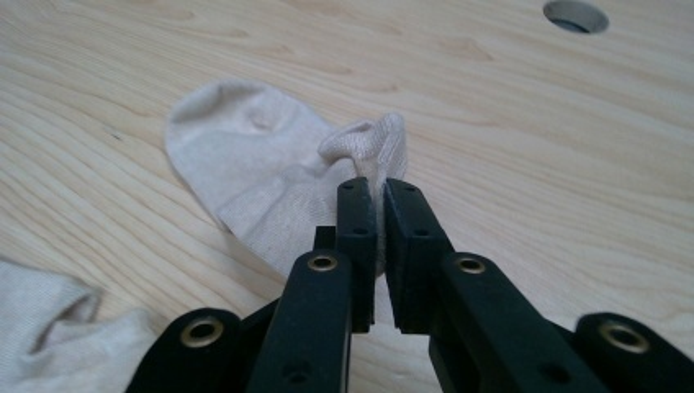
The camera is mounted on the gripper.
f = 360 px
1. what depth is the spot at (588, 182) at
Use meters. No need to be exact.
0.19 meters
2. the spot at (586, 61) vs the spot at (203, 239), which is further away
The spot at (586, 61)
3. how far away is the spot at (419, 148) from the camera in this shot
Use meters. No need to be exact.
0.20 meters
